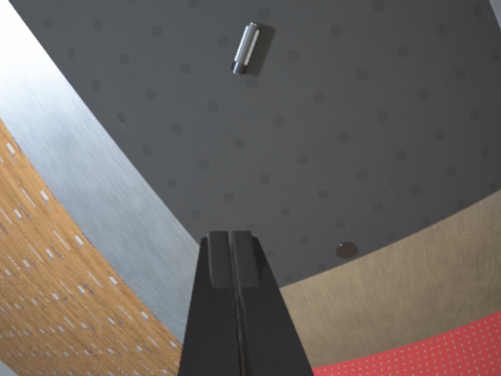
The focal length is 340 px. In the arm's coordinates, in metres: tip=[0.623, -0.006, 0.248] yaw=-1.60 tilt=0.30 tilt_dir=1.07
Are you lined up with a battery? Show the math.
Battery: at (246, 48)
Where the gripper would land: (274, 71)
Offset right in the picture: about -0.026 m
Offset up in the picture: about 0.022 m
Picture right, in the arm's axes = (cos(yaw), sin(yaw)) = (cos(-1.60), sin(-1.60)) = (-0.029, -1.000)
Picture up, in the arm's axes = (-sin(yaw), cos(yaw)) = (1.000, -0.029)
Move = offset right * picture right + offset up * picture up = -0.026 * (-0.029, -1.000) + 0.022 * (1.000, -0.029) = (0.023, 0.025) m
Goal = tip + move = (0.623, -0.006) + (0.023, 0.025) = (0.646, 0.019) m
Length of the move = sqrt(0.023^2 + 0.025^2) = 0.034 m
Lined up (within 0.02 m)? 0.034 >= 0.02, so no
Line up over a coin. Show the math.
Coin: at (346, 250)
Where the gripper would land: (274, 71)
Offset right in the picture: about 0.114 m
Offset up in the picture: about -0.199 m
Picture right, in the arm's axes = (cos(yaw), sin(yaw)) = (cos(-1.60), sin(-1.60)) = (-0.029, -1.000)
Picture up, in the arm's axes = (-sin(yaw), cos(yaw)) = (1.000, -0.029)
Move = offset right * picture right + offset up * picture up = 0.114 * (-0.029, -1.000) + (-0.199) * (1.000, -0.029) = (-0.202, -0.108) m
Goal = tip + move = (0.623, -0.006) + (-0.202, -0.108) = (0.421, -0.114) m
Length of the move = sqrt((-0.202)^2 + (-0.108)^2) = 0.229 m
Already lined up (within 0.02 m)? 0.229 >= 0.02, so no
